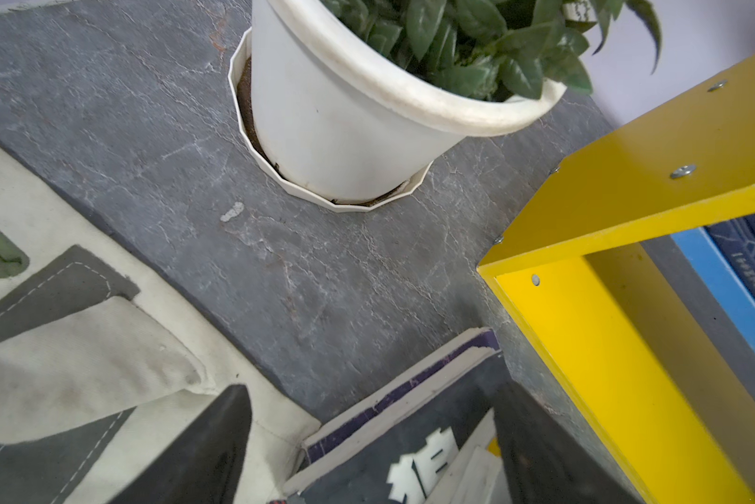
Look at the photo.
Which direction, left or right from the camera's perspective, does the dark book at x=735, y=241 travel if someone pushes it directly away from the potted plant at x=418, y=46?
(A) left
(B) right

B

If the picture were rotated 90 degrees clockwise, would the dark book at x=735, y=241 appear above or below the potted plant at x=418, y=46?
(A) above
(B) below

B

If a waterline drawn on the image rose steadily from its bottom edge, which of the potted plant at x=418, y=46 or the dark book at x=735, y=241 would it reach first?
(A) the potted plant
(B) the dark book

B

